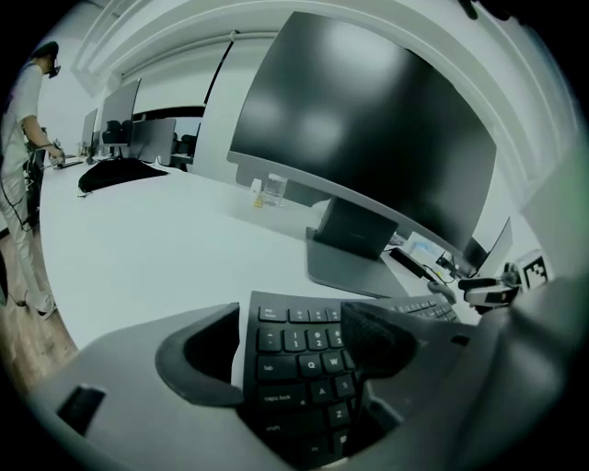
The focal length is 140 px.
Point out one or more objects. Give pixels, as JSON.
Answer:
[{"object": "keyboard", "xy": [296, 391]}]

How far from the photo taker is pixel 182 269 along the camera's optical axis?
0.133 m

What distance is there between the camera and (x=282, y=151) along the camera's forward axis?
0.171 m

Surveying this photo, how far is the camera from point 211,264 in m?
0.156

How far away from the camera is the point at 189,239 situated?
0.179 metres

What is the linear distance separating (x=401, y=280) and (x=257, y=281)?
0.332 metres

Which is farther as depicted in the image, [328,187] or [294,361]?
[328,187]

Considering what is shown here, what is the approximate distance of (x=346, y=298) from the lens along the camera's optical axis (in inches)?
6.83

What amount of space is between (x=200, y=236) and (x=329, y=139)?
23.7 cm

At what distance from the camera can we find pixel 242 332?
0.098 metres

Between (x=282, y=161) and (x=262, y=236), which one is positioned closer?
(x=282, y=161)

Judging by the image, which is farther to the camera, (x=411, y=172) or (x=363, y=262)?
(x=363, y=262)

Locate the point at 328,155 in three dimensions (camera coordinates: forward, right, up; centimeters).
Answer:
(17.0, 4.6, 10.7)

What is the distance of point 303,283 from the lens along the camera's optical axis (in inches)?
7.00

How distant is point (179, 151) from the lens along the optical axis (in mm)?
1863

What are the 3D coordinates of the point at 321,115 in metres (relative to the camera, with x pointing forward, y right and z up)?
(0.150, 0.037, 0.160)

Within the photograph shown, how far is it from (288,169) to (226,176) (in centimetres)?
76.2

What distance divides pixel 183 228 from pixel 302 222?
0.294 metres
